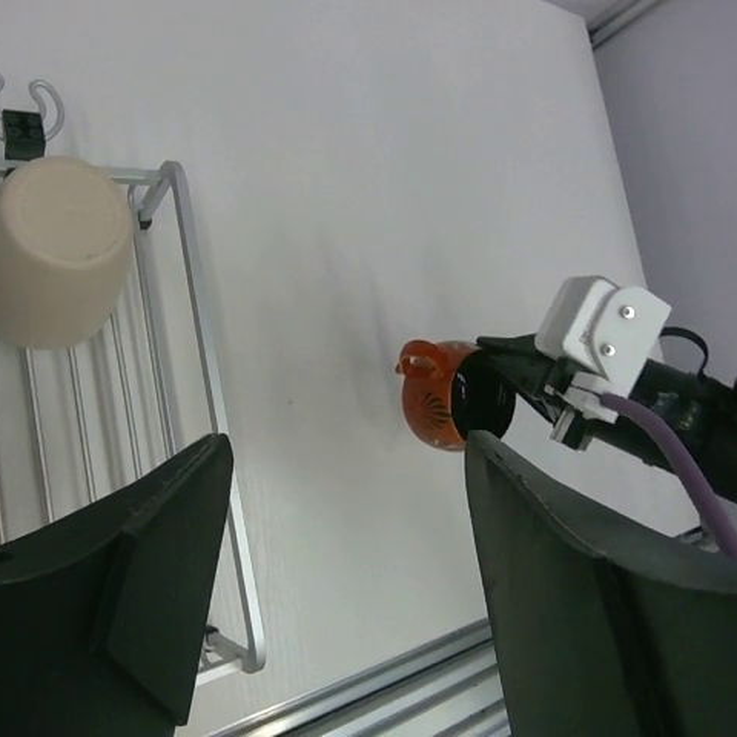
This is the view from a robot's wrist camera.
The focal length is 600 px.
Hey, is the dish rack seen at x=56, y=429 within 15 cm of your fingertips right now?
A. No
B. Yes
A. No
